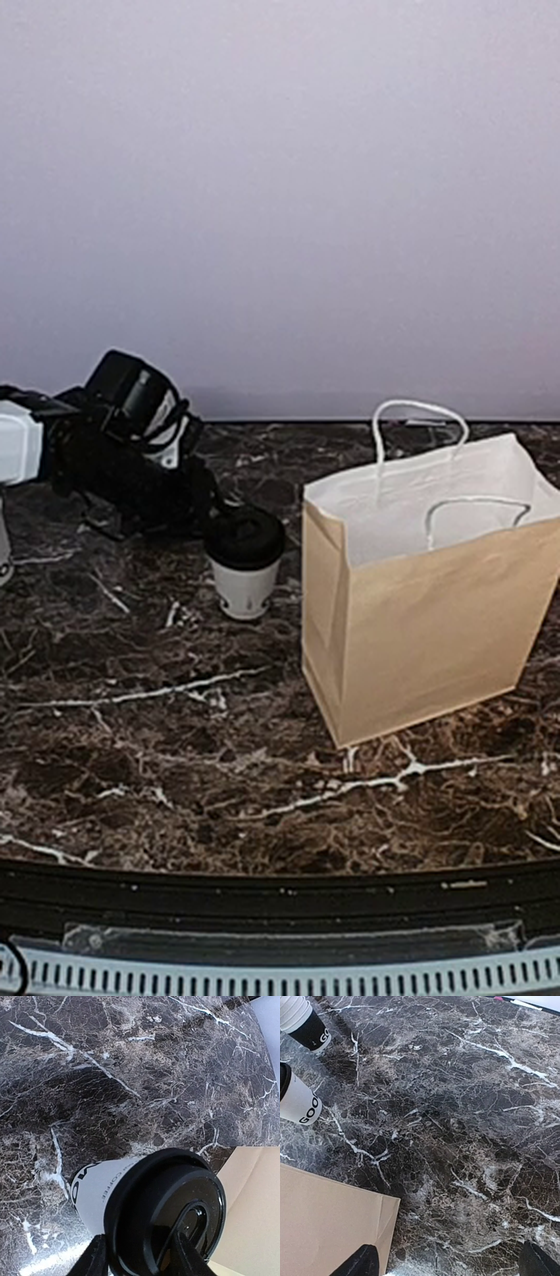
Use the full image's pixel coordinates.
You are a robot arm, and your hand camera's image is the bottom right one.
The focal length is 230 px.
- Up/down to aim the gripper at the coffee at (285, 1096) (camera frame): up
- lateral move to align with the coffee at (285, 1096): left 25.8 cm
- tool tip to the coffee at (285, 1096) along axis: 22.9 cm
